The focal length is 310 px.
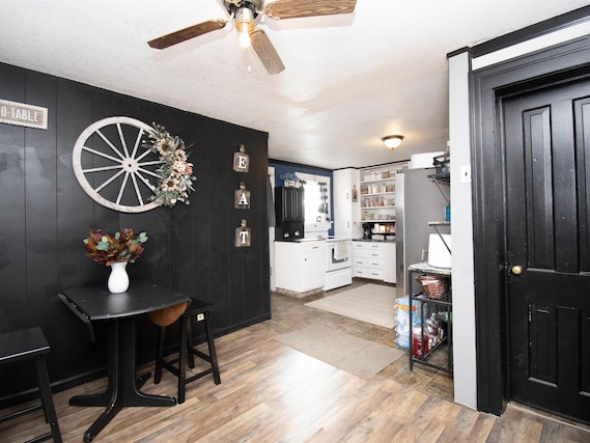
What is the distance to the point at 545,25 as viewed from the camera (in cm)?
172

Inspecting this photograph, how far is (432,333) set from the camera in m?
2.72

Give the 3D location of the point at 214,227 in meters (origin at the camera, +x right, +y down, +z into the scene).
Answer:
(-0.86, 0.07, 3.27)

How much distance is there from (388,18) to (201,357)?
261cm

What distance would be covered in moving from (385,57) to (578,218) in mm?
1554

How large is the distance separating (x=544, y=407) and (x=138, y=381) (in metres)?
2.81

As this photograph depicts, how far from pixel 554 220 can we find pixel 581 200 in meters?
0.17

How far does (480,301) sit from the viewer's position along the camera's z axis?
1.93 metres

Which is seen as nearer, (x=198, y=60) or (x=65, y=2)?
(x=65, y=2)

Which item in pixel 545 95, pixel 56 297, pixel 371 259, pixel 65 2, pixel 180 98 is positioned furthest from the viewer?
pixel 371 259

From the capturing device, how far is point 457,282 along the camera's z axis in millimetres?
2029

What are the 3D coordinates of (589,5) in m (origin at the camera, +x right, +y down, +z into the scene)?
(1.54, -1.13, 1.59)

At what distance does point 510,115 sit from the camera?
1988 mm

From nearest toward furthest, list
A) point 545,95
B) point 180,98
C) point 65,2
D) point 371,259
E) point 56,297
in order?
point 65,2
point 545,95
point 56,297
point 180,98
point 371,259

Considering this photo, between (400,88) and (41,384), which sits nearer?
(41,384)

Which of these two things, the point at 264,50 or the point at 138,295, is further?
the point at 138,295

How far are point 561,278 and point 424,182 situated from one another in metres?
1.44

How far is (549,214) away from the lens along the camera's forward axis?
1.88 metres

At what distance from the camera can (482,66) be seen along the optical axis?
1.93 meters

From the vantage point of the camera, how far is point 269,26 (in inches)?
68.9

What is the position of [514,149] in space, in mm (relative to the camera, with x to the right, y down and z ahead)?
(1421, -463, 1969)

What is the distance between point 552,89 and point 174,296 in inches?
106

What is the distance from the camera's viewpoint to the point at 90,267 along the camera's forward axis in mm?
2448
